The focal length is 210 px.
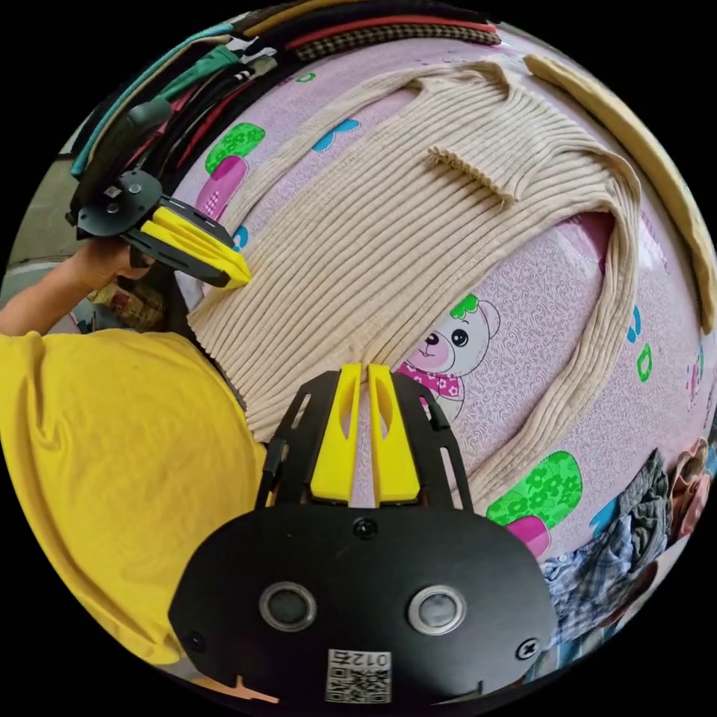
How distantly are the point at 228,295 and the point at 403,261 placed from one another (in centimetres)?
19.6

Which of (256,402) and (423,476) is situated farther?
(256,402)

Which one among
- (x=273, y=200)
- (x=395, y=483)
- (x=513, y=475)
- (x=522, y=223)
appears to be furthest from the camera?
(x=273, y=200)

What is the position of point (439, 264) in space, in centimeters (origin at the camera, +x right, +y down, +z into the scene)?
(6.4, -8.1, 15.0)

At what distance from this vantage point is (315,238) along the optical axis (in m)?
0.175

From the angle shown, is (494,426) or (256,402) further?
(256,402)

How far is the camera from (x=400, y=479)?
0.063m

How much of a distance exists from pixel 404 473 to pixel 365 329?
12.9 centimetres

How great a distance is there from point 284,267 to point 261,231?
2.70 inches

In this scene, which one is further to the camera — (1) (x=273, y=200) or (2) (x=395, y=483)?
(1) (x=273, y=200)

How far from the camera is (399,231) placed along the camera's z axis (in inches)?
6.11

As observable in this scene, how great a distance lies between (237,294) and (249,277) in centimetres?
2.5

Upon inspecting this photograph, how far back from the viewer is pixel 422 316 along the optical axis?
0.527 feet

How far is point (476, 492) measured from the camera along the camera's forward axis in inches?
6.41

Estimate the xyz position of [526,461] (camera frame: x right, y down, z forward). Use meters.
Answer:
(0.152, 0.087, 0.143)

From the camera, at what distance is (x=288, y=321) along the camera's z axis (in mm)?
193

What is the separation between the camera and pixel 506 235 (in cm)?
12.7

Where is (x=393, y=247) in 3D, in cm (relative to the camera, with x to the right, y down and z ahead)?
(2.8, -9.8, 15.8)

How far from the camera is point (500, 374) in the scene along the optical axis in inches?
6.10

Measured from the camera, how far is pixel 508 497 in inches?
6.23

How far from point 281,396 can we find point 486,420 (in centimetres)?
20.0

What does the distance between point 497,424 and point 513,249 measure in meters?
0.152

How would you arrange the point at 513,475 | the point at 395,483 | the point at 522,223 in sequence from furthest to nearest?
the point at 513,475
the point at 522,223
the point at 395,483
